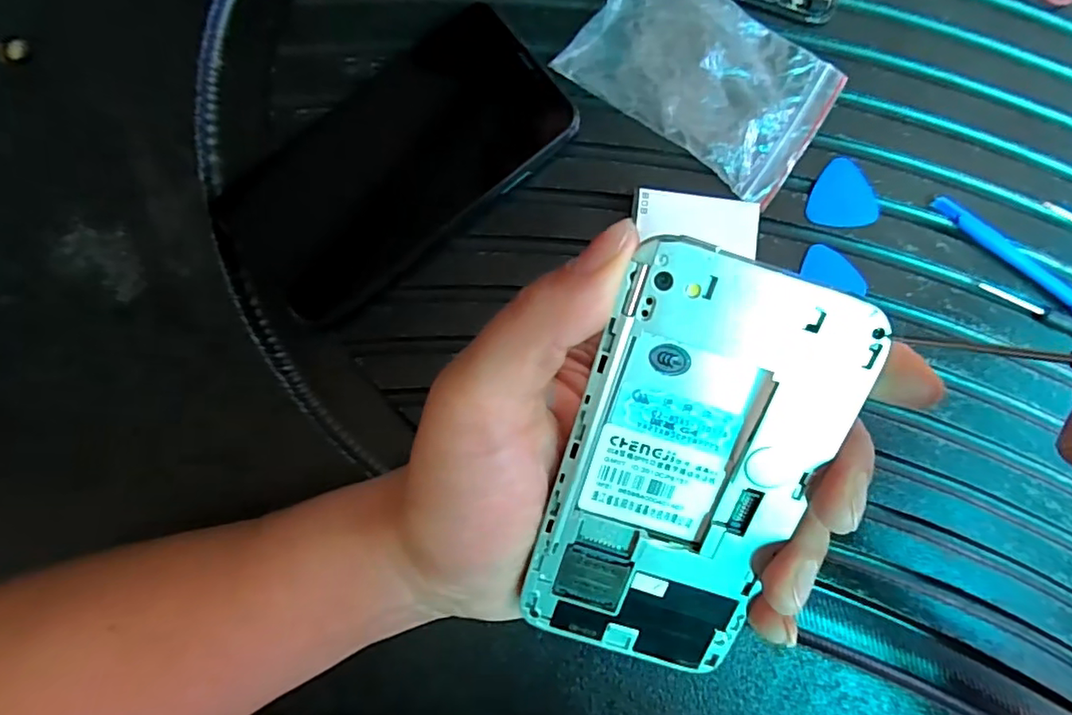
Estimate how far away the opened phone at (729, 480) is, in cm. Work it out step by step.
Opposite edges: (771, 267), (633, 657)
Physical span across the view ≈ 10.5 cm
Apparent span = √((771 − 633)² + (657 − 267)²) = 414 px
Focal length ≈ 590 px
Distance = focal length × physical span / apparent span = 590 × 10.5 / 414 = 15.0 cm
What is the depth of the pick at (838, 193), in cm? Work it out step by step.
Opposite edges: (804, 208), (880, 208)
Physical span across the view ≈ 3.3 cm
Apparent span = 880 − 804 = 76 px
Distance = focal length × physical span / apparent span = 590 × 3.3 / 76 = 25.6 cm
